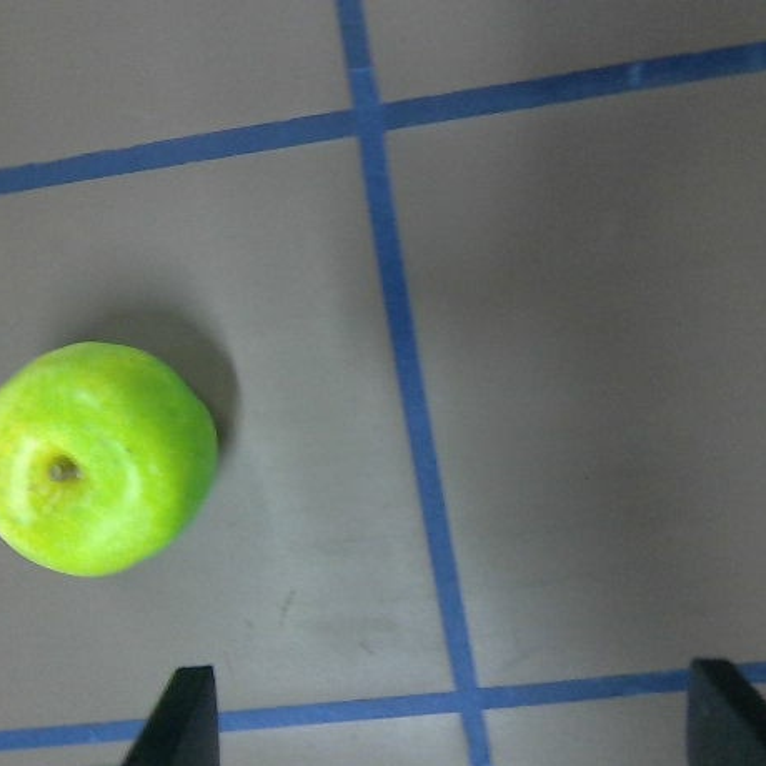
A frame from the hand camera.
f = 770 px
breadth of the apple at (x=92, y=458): 8.0 cm.
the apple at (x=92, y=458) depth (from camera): 25.3 cm.
